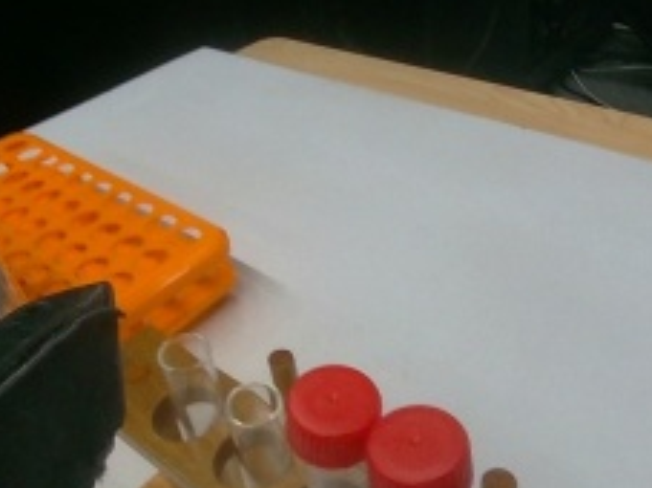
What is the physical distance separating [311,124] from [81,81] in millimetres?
789

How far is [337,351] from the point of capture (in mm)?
320

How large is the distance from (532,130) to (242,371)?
0.955ft

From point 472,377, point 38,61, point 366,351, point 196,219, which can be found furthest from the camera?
point 38,61

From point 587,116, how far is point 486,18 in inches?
45.30

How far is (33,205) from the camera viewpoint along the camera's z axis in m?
0.39

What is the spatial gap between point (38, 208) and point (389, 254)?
21.3 centimetres

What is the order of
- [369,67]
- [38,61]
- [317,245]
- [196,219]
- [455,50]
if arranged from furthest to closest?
[455,50] → [38,61] → [369,67] → [317,245] → [196,219]

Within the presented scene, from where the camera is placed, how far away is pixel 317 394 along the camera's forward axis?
132 millimetres

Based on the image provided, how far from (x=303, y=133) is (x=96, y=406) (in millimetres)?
451

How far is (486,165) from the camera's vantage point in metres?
0.44

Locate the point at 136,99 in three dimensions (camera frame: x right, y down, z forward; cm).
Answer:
(-18.3, -14.0, 62.2)

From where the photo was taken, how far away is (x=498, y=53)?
63.49 inches

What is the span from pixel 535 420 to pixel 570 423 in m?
0.01

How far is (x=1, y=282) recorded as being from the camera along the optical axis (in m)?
0.27

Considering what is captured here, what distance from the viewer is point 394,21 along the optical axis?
5.408 ft

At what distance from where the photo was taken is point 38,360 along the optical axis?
69 mm

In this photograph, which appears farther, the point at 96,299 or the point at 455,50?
the point at 455,50

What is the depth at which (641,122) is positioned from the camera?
1.612 ft

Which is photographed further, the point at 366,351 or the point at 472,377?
the point at 366,351

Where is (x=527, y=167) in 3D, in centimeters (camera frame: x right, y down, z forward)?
(14.0, -5.3, 42.9)

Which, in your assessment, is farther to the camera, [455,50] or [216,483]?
[455,50]

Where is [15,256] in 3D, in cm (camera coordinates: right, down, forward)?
(-17.0, 0.7, 35.0)
